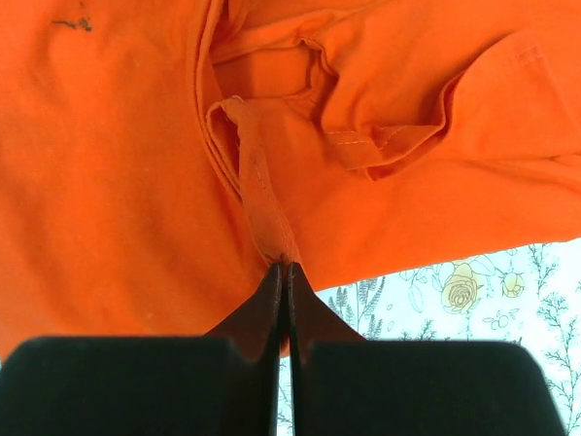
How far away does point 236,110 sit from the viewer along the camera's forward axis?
0.16 metres

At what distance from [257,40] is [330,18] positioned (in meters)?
0.04

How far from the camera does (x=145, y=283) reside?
192mm

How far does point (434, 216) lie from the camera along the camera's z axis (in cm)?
22.5

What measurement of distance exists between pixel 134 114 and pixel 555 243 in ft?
0.88

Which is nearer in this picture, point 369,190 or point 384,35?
point 384,35

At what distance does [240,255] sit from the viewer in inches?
7.57

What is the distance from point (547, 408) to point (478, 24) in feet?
0.73

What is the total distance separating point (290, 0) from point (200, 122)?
0.243ft

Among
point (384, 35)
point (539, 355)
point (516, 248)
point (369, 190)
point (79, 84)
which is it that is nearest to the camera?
point (79, 84)

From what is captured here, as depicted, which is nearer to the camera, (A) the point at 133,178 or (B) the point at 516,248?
(A) the point at 133,178

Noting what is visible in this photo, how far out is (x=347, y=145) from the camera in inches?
7.90

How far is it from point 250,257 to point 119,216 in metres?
0.07

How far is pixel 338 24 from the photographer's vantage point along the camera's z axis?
0.18 metres

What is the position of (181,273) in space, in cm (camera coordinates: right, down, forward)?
(-5.5, 2.8, 19.3)

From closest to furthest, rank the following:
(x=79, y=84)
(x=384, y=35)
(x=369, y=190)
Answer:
(x=79, y=84) < (x=384, y=35) < (x=369, y=190)

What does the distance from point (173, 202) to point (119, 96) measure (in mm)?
54

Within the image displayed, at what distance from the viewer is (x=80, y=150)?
0.18 meters

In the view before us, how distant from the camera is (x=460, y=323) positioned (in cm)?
25.2

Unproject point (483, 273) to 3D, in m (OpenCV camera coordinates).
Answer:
(0.125, 0.036, 0.247)

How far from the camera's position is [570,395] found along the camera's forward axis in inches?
11.10

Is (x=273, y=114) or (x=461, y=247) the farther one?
(x=461, y=247)

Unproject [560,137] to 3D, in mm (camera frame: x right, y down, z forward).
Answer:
(156, -46, 219)
